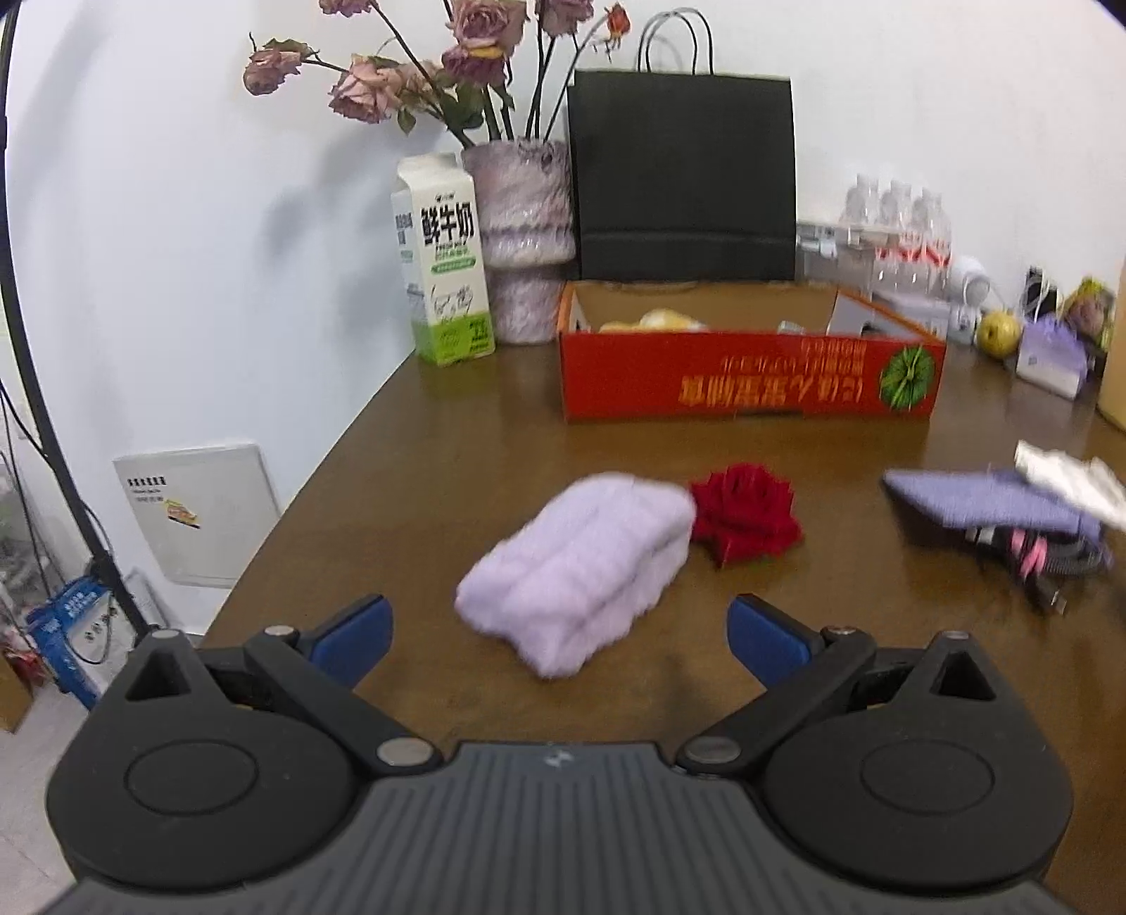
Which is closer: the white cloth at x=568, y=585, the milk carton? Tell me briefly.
I'd say the white cloth.
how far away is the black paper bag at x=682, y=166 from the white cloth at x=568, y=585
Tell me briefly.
About 20.1 in apart.
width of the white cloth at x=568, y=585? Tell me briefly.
About 2.3 in, judging by the image.
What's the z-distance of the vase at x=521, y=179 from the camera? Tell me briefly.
Around 19.7 in.
